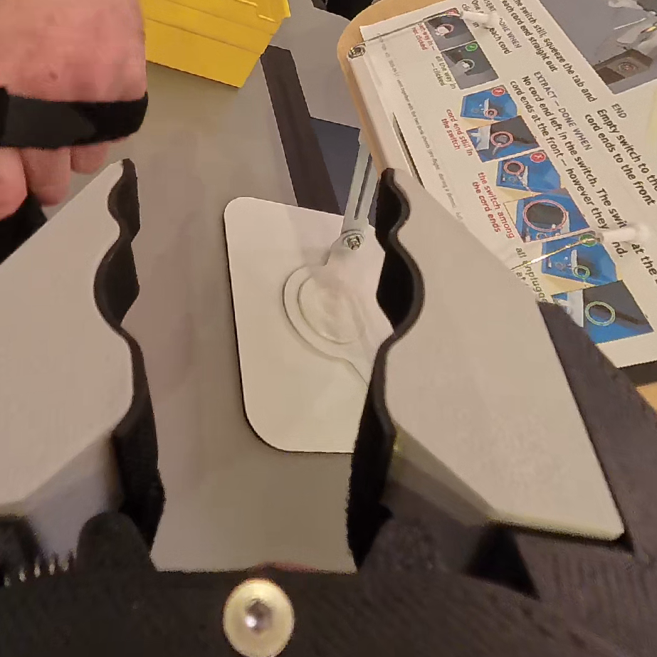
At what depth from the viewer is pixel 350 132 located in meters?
0.643

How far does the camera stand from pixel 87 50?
0.642ft

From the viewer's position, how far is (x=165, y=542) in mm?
336

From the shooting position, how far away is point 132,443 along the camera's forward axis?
72mm

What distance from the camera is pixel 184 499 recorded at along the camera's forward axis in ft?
1.151

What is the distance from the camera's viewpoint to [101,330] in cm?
8.2

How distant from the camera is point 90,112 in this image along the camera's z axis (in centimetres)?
20.9

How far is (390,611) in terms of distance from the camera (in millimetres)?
57
